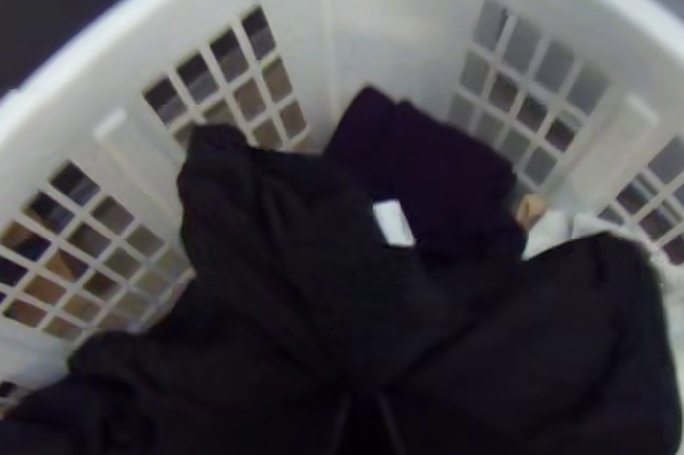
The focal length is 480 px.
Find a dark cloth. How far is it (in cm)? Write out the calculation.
Location: (416, 162)
Edges: (334, 134), (524, 237)
Apparent span = sqrt((524 - 334)^2 + (237 - 134)^2) = 216 px
True span: about 12.9 cm
Distance from the camera = focal length * true span / apparent span = 480 * 12.9 / 216 = 28.7 cm
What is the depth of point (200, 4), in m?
0.207
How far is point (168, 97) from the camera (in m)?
0.233
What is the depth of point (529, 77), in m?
0.248
